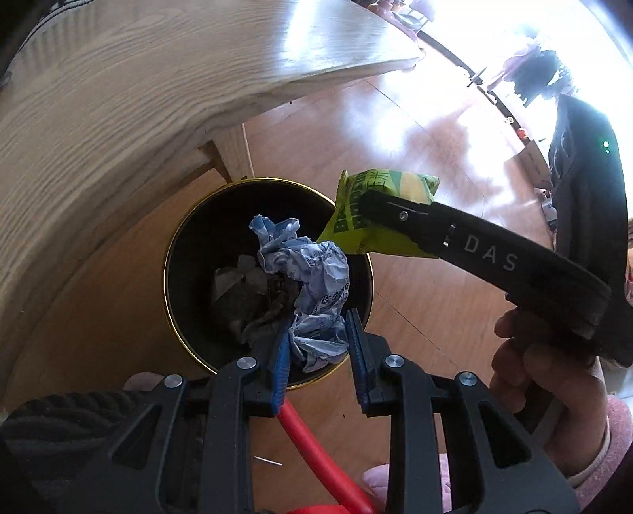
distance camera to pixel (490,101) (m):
1.940
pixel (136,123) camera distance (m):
0.062
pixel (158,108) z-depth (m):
0.066
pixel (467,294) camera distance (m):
0.759
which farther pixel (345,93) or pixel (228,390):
pixel (345,93)
